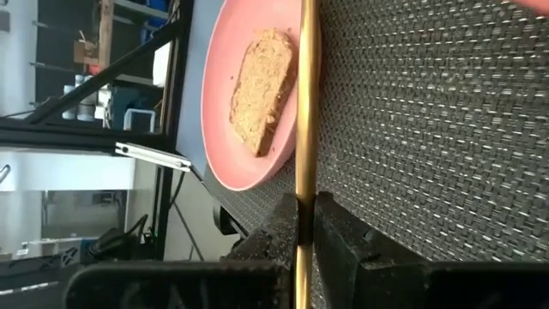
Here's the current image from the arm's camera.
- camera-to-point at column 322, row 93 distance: 7.7 in
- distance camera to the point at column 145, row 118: 92.3 in
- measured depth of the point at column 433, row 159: 5.1 in
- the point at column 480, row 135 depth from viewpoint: 4.5 in
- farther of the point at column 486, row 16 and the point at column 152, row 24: The point at column 152, row 24
